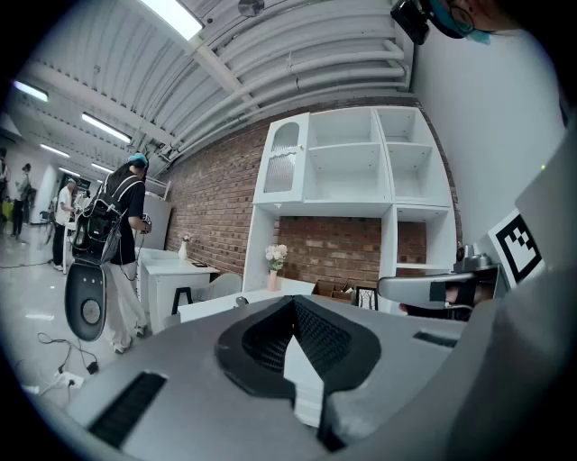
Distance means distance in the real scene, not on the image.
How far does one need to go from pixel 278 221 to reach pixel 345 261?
57.1cm

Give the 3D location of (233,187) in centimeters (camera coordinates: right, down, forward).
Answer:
(-61.4, -44.8, 135.5)

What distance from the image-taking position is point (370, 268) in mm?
749

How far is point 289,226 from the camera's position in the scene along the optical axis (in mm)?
1011

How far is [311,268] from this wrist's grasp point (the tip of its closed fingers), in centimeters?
82.2

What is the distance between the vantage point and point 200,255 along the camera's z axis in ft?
4.574

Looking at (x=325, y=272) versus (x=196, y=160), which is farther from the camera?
(x=196, y=160)

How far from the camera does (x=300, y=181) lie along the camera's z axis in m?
0.664

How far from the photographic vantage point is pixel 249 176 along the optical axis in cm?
128.6

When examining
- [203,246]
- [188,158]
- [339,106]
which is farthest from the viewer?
[188,158]

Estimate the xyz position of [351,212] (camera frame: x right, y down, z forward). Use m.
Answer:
(0.335, -0.093, 0.716)

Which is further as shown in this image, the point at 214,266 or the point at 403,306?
the point at 214,266

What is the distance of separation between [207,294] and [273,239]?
0.712 metres

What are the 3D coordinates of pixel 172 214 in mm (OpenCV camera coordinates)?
(-2043, -259, 1922)

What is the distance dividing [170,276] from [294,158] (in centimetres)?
118.2

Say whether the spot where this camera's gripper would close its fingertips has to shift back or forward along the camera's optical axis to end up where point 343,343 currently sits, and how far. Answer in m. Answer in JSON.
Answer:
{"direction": "back", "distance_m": 0.058}

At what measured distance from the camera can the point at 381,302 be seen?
1.735 feet

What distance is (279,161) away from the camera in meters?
0.753

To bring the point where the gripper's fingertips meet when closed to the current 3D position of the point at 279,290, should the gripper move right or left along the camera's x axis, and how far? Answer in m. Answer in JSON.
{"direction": "left", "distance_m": 0.078}

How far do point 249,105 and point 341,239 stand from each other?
1.739 m

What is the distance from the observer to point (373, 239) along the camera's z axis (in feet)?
2.530

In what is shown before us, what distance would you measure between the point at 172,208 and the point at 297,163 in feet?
8.188

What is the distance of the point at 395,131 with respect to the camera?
692 millimetres

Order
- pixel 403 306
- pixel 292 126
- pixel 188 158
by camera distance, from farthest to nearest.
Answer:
pixel 188 158, pixel 292 126, pixel 403 306

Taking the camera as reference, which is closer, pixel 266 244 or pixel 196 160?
pixel 266 244

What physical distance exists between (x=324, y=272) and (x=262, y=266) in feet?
1.321

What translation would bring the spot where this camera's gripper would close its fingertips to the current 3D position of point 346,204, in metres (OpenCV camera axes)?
(0.253, -0.169, 0.493)
